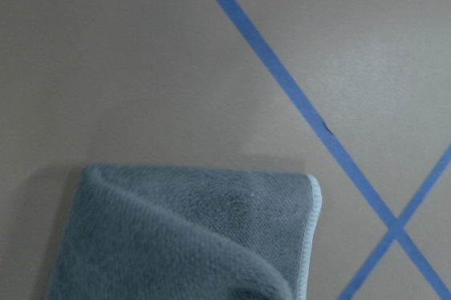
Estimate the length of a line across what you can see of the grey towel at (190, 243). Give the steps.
Real size ≈ 13.5 cm
Edges: (63, 238), (310, 248)
Size in the image = sqrt((310 - 63)^2 + (248 - 238)^2) = 247 px
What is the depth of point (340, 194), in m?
0.253
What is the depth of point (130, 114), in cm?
19.7
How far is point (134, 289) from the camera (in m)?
0.171
